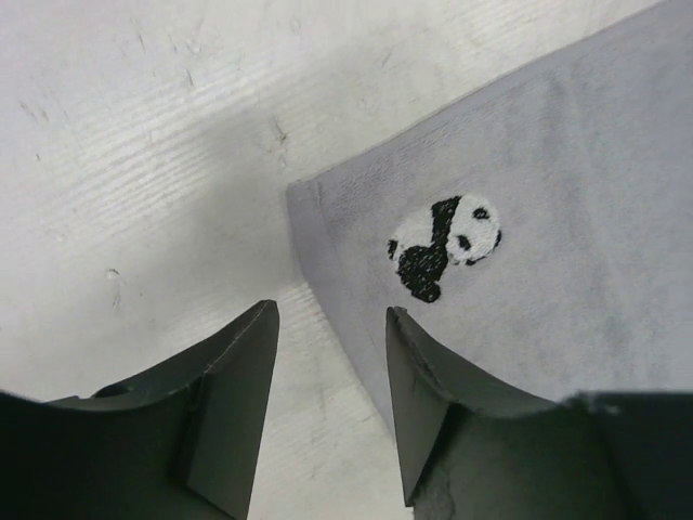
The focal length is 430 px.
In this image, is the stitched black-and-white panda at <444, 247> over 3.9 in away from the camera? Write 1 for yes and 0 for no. 1
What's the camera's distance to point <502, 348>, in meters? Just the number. 0.251
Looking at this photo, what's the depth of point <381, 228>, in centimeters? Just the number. 21.4
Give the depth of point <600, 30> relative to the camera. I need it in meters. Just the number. 0.216
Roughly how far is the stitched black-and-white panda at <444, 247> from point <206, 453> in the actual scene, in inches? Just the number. 6.8
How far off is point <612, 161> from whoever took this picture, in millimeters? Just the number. 238
